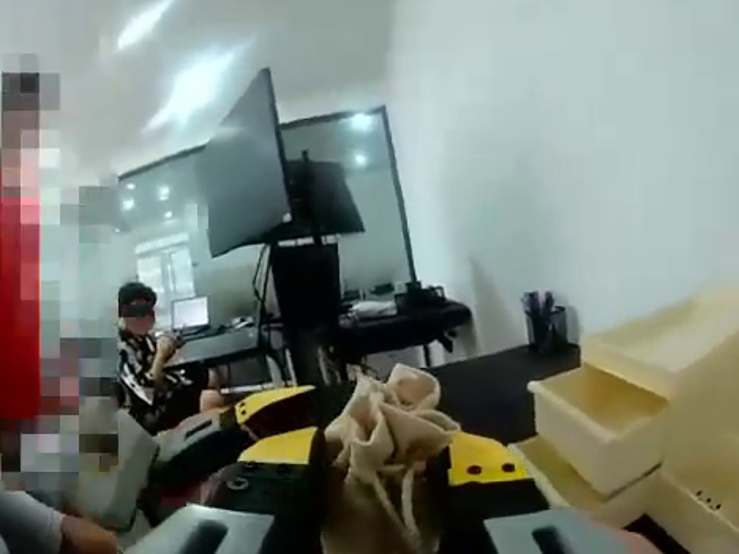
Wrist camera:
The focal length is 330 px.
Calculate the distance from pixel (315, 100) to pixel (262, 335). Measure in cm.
229.8 centimetres
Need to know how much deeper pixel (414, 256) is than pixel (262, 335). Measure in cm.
185.7 centimetres
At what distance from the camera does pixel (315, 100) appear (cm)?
243.0 centimetres
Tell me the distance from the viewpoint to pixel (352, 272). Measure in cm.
273.9 centimetres
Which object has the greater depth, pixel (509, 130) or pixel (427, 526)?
Pixel (509, 130)
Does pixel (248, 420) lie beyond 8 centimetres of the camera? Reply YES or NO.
YES
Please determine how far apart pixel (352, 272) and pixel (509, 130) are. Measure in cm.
205.2 centimetres
